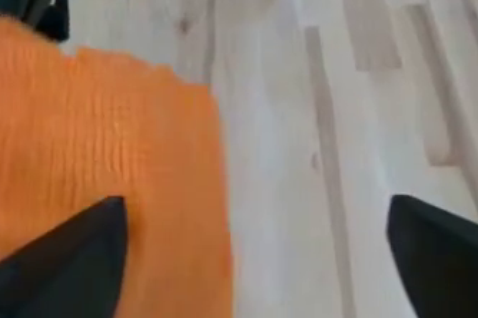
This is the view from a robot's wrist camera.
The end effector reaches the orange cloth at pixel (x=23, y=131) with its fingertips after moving 2.2 inches left, 0.8 inches up and 0.3 inches forward.
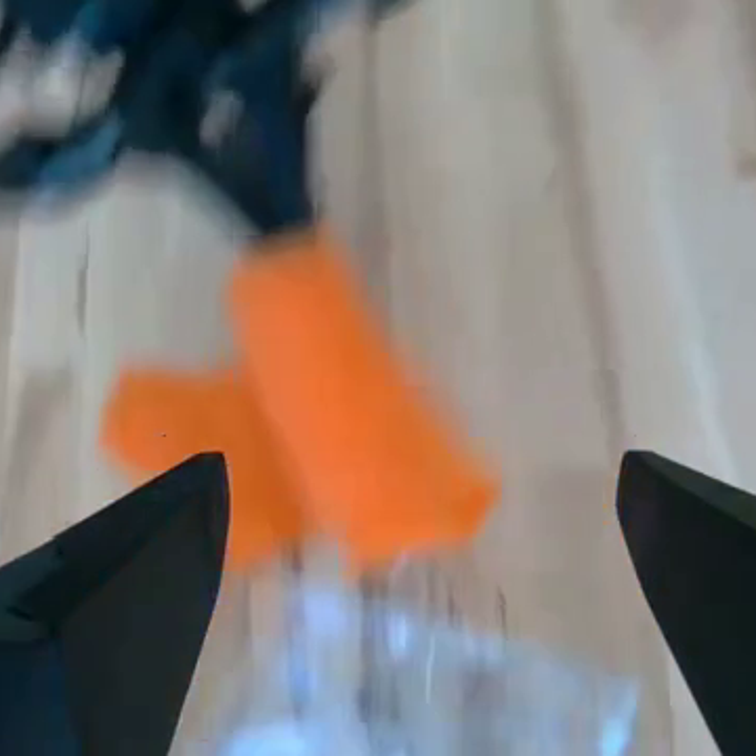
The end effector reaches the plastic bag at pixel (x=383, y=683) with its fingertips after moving 0.1 inches left, 7.1 inches down and 5.5 inches forward.
